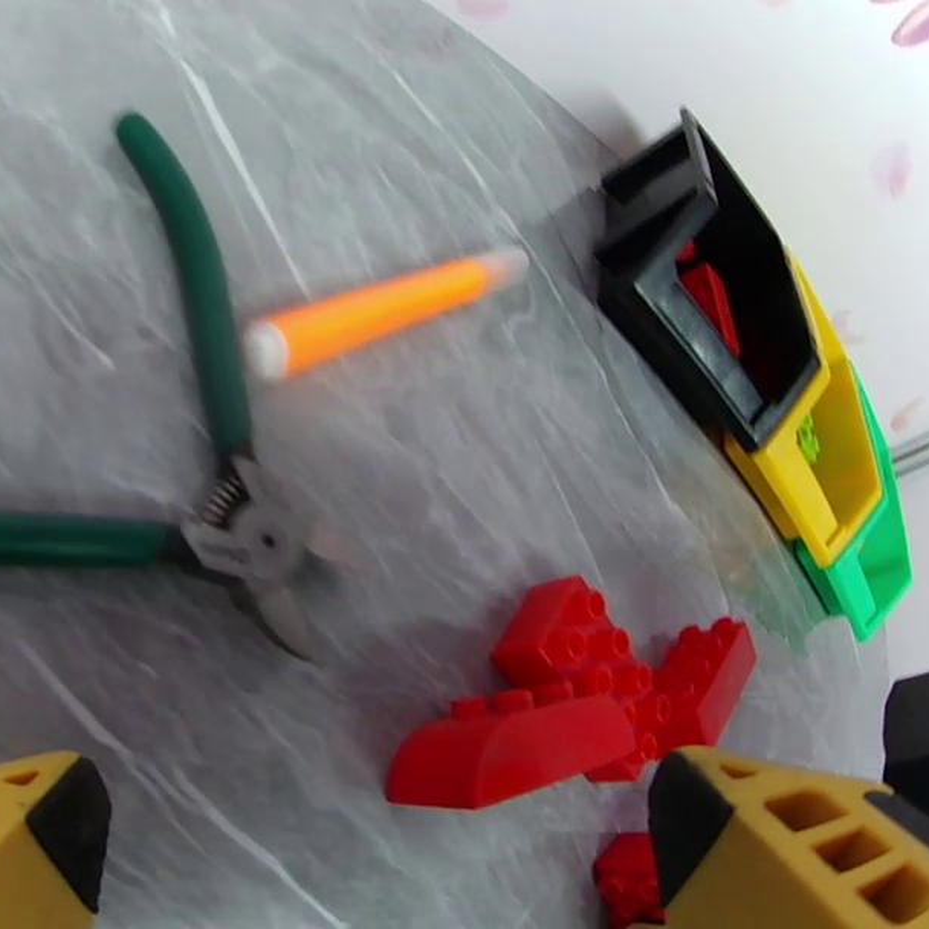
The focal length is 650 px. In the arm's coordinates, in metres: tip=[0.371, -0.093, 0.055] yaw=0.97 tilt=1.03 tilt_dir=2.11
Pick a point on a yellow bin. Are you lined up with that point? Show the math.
Yellow bin: pixel (836, 475)
Spot straight below the gripper: (258, 776)
Offset right in the image ≈ 0.375 m
Offset up in the image ≈ 0.152 m
Image right, in the arm's axes = (cos(yaw), sin(yaw)) = (cos(0.97), sin(0.97)) = (0.565, 0.825)
Image up, in the arm's axes = (-sin(yaw), cos(yaw)) = (-0.825, 0.565)
Move = offset right × image right + offset up × image up = 0.375 × (0.565, 0.825) + 0.152 × (-0.825, 0.565) = (0.086, 0.395) m
New position = tip + move = (0.371, -0.093) + (0.086, 0.395) = (0.457, 0.302) m
Length of the move = √(0.086² + 0.395²) = 0.404 m
Lined up (within 0.02 m)? 0.404 ≥ 0.02, so no
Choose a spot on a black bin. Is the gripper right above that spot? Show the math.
Black bin: pixel (721, 231)
Spot straight below the gripper: (258, 776)
Offset right in the image ≈ 0.279 m
Offset up in the image ≈ 0.308 m
Image right, in the arm's axes = (cos(yaw), sin(yaw)) = (cos(0.97), sin(0.97)) = (0.565, 0.825)
Image up, in the arm's axes = (-sin(yaw), cos(yaw)) = (-0.825, 0.565)
Move = offset right × image right + offset up × image up = 0.279 × (0.565, 0.825) + 0.308 × (-0.825, 0.565) = (-0.096, 0.404) m
New position = tip + move = (0.371, -0.093) + (-0.096, 0.404) = (0.275, 0.311) m
Length of the move = √((-0.096)² + 0.404²) = 0.415 m
Lined up (within 0.02 m)? 0.415 ≥ 0.02, so no
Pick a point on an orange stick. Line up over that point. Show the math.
Orange stick: pixel (378, 315)
Spot straight below the gripper: (258, 776)
Offset right in the image ≈ 0.021 m
Offset up in the image ≈ 0.121 m
Image right, in the arm's axes = (cos(yaw), sin(yaw)) = (cos(0.97), sin(0.97)) = (0.565, 0.825)
Image up, in the arm's axes = (-sin(yaw), cos(yaw)) = (-0.825, 0.565)
Move = offset right × image right + offset up × image up = 0.021 × (0.565, 0.825) + 0.121 × (-0.825, 0.565) = (-0.088, 0.086) m
New position = tip + move = (0.371, -0.093) + (-0.088, 0.086) = (0.283, -0.007) m
Length of the move = √((-0.088)² + 0.086²) = 0.123 m
Lined up before the move (within 0.02 m)? 0.123 ≥ 0.02, so no
